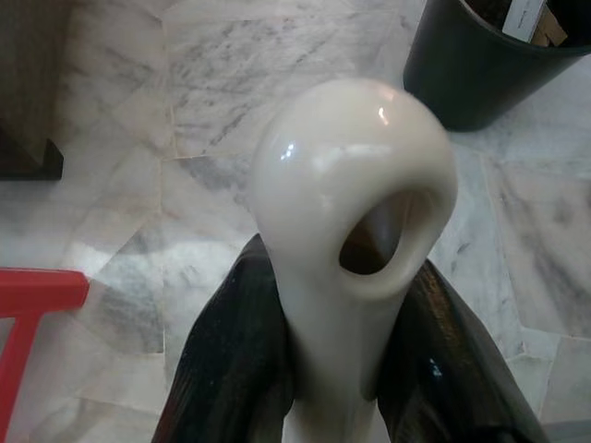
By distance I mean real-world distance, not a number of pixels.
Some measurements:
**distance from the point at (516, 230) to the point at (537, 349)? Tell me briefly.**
Roughly 23.2 cm in a straight line.

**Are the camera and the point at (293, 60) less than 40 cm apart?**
Nope.

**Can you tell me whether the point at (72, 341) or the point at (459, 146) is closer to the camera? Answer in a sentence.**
The point at (72, 341) is nearer.

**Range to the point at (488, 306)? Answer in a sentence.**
Its depth is about 71.9 cm.

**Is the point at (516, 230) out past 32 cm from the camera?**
Yep.

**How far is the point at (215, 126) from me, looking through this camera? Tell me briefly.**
Maybe 79.3 cm.

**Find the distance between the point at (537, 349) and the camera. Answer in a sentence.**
It's 70.8 cm away.

